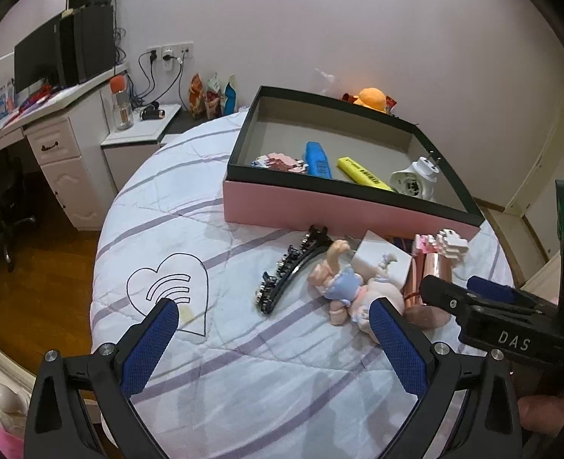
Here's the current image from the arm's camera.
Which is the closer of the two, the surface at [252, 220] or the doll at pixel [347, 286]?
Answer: the doll at pixel [347, 286]
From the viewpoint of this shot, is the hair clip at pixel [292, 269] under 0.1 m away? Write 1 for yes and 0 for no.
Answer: 0
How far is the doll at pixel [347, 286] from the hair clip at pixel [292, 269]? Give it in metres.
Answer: 0.042 m
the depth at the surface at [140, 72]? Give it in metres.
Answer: 0.819 m
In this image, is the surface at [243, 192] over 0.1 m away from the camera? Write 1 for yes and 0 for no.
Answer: 1
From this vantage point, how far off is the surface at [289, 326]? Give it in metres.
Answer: 0.149 m
